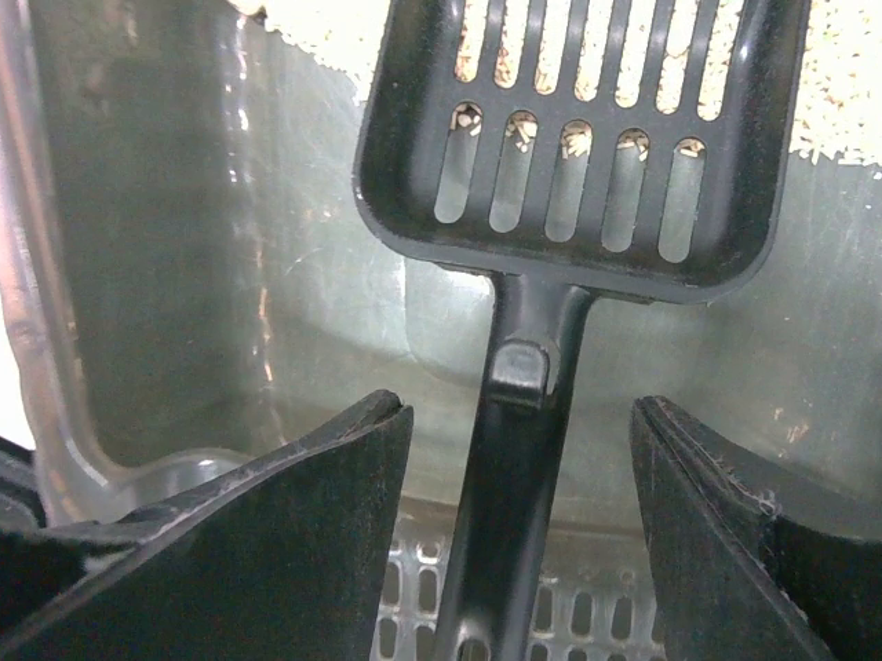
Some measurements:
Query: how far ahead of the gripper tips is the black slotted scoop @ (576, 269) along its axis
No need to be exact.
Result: The black slotted scoop @ (576, 269): 2 centimeters.
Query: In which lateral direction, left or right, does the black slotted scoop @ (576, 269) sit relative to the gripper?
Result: Right, I think.
